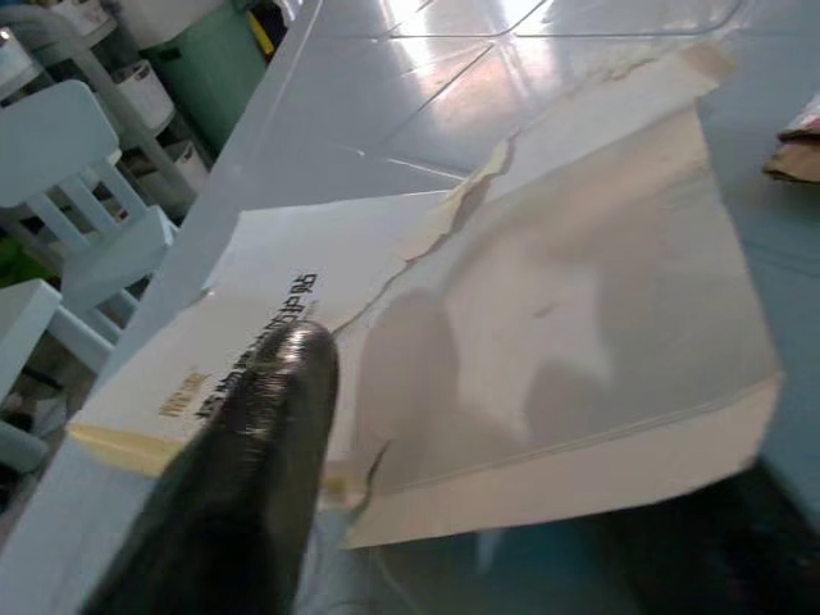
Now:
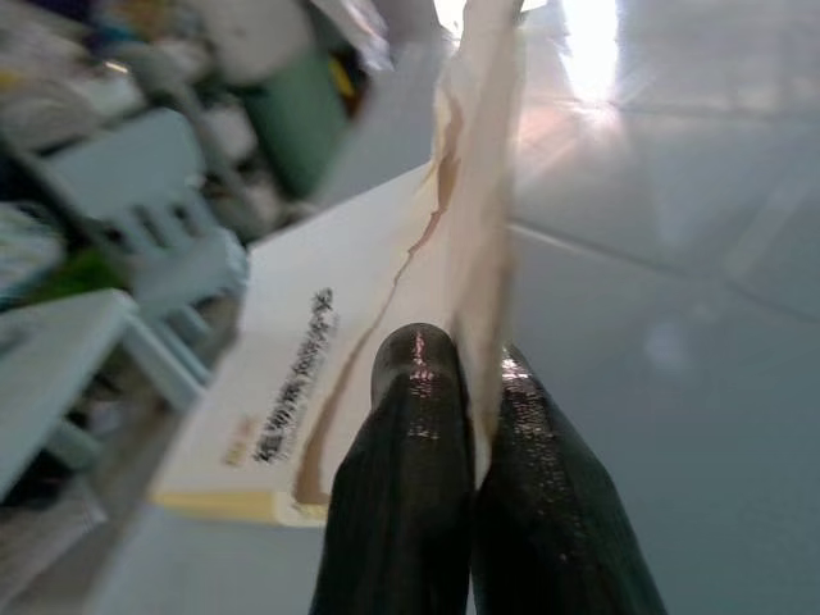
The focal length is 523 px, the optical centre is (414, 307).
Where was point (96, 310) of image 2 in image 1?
[20, 304]
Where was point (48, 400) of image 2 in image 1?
out of view
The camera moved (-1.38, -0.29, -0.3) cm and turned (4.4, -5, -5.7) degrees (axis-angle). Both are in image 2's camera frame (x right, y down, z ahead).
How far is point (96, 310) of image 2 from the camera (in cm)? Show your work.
In image 1: (20, 304)
Lens distortion: small
Corrected for the turn = (20, 304) rotated by (-4.4, 5, 5.7) degrees = (87, 308)
Disparity in x = 87 − 96 = -9 px, too small to triangulate
Depth ≈ 89.9 cm
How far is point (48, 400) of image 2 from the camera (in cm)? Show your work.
In image 1: out of view, so can't triangulate
Depth ≈ 82.2 cm
